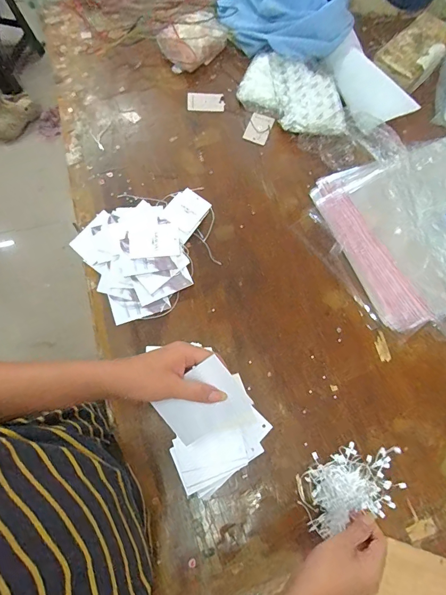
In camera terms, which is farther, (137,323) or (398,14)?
(398,14)

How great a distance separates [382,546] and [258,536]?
184 mm

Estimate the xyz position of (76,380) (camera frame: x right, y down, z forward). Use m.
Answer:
(-0.151, 0.085, 0.366)

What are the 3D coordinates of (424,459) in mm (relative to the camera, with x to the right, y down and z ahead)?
(327, 262, 575)

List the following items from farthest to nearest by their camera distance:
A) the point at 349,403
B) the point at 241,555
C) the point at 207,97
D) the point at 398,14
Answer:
the point at 398,14, the point at 207,97, the point at 349,403, the point at 241,555

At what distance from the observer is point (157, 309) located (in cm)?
63.5

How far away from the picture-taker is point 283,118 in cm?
74.9

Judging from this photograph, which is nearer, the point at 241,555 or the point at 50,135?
the point at 241,555

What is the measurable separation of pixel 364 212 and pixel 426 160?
0.552 ft

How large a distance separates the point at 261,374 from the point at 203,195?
373mm

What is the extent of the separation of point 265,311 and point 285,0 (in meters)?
0.644

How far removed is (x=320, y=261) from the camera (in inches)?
26.69

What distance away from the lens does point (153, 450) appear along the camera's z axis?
1.878 feet

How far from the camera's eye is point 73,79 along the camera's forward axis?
77.4 cm

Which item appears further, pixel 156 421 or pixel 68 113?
pixel 68 113

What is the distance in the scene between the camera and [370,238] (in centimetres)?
68.7

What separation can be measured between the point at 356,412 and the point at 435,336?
20.0 centimetres

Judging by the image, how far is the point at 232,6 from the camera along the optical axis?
791 millimetres

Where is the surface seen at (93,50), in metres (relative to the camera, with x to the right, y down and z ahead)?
(-0.288, -0.552, 0.792)

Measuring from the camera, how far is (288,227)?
27.51 inches

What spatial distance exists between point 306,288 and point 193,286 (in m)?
0.209

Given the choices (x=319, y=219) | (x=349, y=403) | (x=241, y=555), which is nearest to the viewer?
(x=241, y=555)

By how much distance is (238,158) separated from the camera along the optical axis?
748 mm
